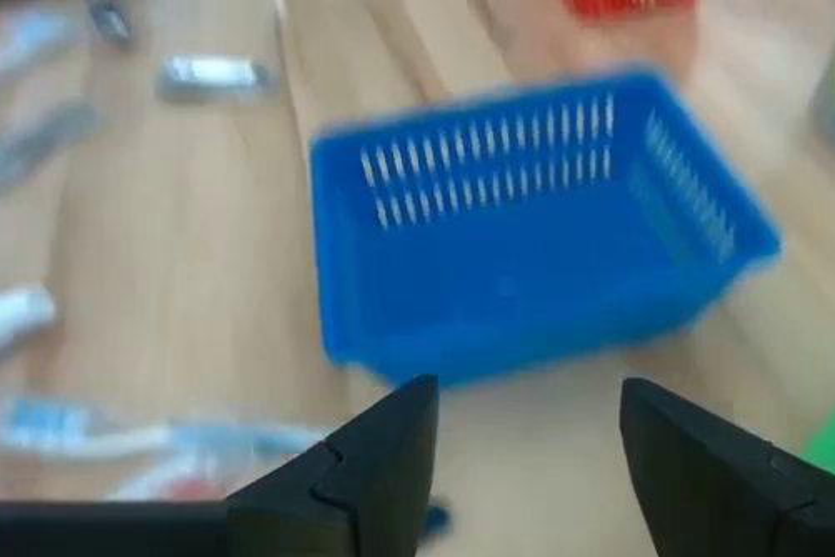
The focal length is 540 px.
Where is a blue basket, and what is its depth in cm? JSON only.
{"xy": [539, 219], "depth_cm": 26.5}
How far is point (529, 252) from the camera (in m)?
0.26
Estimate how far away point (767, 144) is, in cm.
28.8
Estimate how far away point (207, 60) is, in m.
0.37
